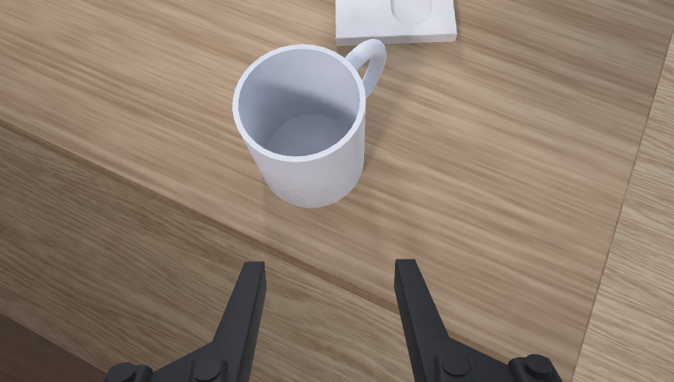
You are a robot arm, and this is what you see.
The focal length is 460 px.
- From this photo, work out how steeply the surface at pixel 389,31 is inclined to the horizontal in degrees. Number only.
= 1
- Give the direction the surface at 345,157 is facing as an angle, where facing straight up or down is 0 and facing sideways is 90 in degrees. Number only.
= 90
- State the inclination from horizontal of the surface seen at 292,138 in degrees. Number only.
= 0
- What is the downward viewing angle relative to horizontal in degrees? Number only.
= 70
